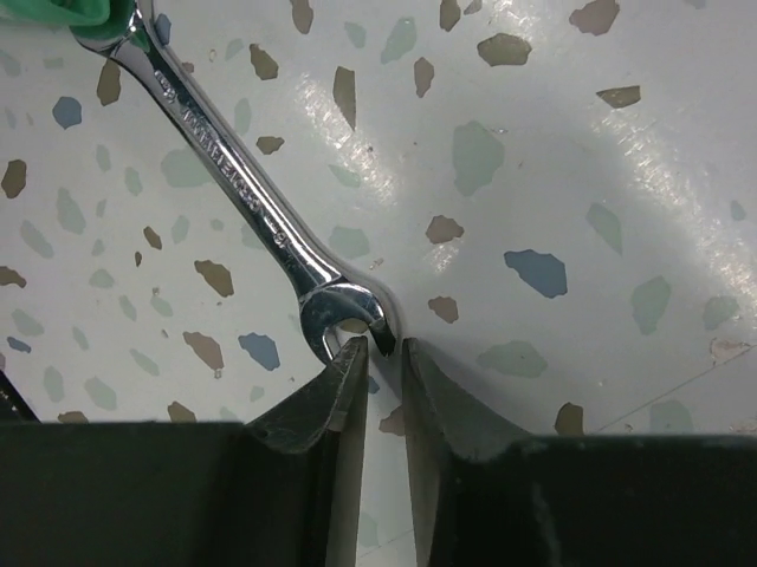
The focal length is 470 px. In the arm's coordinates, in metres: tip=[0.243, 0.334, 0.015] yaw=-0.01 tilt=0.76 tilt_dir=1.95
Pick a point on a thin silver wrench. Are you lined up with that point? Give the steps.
Thin silver wrench: at (238, 190)
Going straight down, the gripper lands at: (387, 343)
Error right in the picture ≈ -0.055 m
Error up in the picture ≈ 0.049 m
Picture right, in the arm's axes = (cos(yaw), sin(yaw)) = (cos(-0.01), sin(-0.01)) = (1.000, -0.010)
Picture up, in the arm's axes = (-sin(yaw), cos(yaw)) = (0.010, 1.000)
Move = error right * picture right + error up * picture up = -0.055 * (1.000, -0.010) + 0.049 * (0.010, 1.000) = (-0.055, 0.050) m
Target = tip + move = (0.243, 0.334) + (-0.055, 0.050) = (0.188, 0.384) m
Distance to move = sqrt((-0.055)^2 + 0.050^2) = 0.074 m
Lined up (within 0.02 m)? 0.074 >= 0.02, so no
